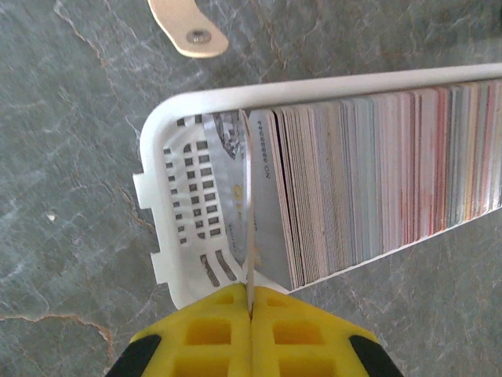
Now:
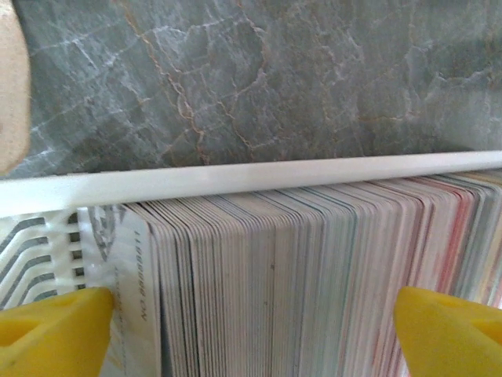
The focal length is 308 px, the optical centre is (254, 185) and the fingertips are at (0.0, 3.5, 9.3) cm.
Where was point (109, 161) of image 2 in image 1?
[232, 81]
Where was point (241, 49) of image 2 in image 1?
[305, 6]
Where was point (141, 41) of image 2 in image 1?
[250, 2]
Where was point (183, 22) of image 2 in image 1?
out of view
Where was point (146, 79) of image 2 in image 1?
[253, 26]
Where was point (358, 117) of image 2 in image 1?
[380, 53]
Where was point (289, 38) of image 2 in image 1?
out of view
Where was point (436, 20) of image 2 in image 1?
out of view
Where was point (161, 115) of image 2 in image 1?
[261, 50]
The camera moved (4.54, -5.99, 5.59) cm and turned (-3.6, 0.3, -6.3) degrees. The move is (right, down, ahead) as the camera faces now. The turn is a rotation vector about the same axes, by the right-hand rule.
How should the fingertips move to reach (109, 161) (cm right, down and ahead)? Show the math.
Same point in image 1: (232, 81)
Lens distortion: small
With the camera's turn undone = (232, 81) rotated by (3.6, -0.3, 6.3) degrees = (243, 57)
Disparity in x = 243 − 109 = 134 px
Pixels from centre = 243 − 254 = -11 px
Depth = (focal length × move right − pixels from centre × move ahead) ÷ disparity = (308 × 4.54 − (-11) × 5.59) ÷ 134 = (1398.32 − (-61.49)) ÷ 134 = 1459.81 ÷ 134 = 10.9 cm
Right of the camera = (x − centre x) × depth ÷ focal length = (109 − 254) × 10.9 ÷ 308 = -5.1 cm
Down from the camera = (y − centre y) × depth ÷ focal length = (161 − 185) × 10.9 ÷ 308 = -0.8 cm
From the fingertips = (right, down, depth) − fingertips = (-5.1, -0.8, 10.9) − (0.0, 3.5, 9.3) = (-5.1, -4.3, 1.6) cm
Is that point where the fingertips would close? no
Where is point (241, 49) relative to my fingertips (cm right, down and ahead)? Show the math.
Same point in image 1: (305, 6)
Lens distortion: small
With the camera's turn undone = (305, 6) rotated by (3.6, -0.3, 6.3) degrees = (326, -14)
Disparity in x = 326 − 241 = 85 px
Pixels from centre = 326 − 254 = 72 px
Depth = (focal length × move right − pixels from centre × move ahead) ÷ disparity = (308 × 4.54 − 72 × 5.59) ÷ 85 = (1398.32 − 402.48) ÷ 85 = 995.84 ÷ 85 = 11.7 cm
Right of the camera = (x − centre x) × depth ÷ focal length = (241 − 254) × 11.7 ÷ 308 = -0.5 cm
Down from the camera = (y − centre y) × depth ÷ focal length = (49 − 185) × 11.7 ÷ 308 = -5.2 cm
From the fingertips = (right, down, depth) − fingertips = (-0.5, -5.2, 11.7) − (0.0, 3.5, 9.3) = (-0.5, -8.7, 2.4) cm
Is that point where the fingertips would close? no
